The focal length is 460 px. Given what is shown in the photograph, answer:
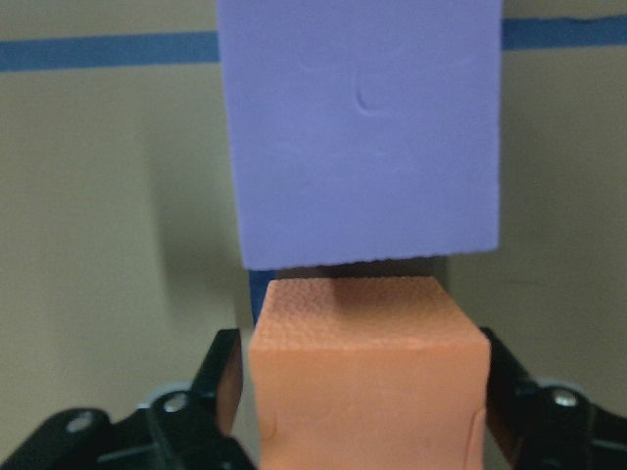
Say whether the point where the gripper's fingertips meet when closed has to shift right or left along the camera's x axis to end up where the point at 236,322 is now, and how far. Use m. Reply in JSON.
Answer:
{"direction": "left", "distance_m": 0.044}

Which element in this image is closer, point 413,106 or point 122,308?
point 413,106

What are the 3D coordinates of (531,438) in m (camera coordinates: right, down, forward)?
(0.043, 0.042, 0.094)

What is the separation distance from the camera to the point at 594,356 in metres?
0.177

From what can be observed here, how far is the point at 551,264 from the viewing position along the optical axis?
0.170 metres

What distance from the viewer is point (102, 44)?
0.156 meters

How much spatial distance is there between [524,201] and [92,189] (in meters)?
0.156

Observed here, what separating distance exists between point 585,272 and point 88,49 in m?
0.195

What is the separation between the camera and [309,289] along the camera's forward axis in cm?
15.6

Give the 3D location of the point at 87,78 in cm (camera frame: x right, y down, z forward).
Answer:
(-8.1, -5.4, 15.8)

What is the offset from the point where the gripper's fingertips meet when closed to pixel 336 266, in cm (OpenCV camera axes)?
(-0.6, -2.6, 1.1)

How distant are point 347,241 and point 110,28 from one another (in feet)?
0.386

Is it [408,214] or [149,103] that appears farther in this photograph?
[149,103]

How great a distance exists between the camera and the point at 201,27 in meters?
0.155

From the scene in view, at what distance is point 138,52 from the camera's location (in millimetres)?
156

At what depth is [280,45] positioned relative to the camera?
0.095 metres

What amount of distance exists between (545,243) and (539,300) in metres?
0.022

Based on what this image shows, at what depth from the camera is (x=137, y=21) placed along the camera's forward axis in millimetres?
154

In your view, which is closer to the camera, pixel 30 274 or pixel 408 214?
pixel 408 214

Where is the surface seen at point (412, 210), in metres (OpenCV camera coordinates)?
(0.020, -0.005, 0.101)

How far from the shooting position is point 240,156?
10.0 centimetres

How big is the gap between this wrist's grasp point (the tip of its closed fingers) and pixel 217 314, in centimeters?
5.3

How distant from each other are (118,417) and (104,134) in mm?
110

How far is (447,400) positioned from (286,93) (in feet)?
0.280

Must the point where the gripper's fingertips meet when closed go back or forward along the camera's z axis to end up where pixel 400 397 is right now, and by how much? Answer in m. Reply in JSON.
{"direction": "back", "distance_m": 0.042}
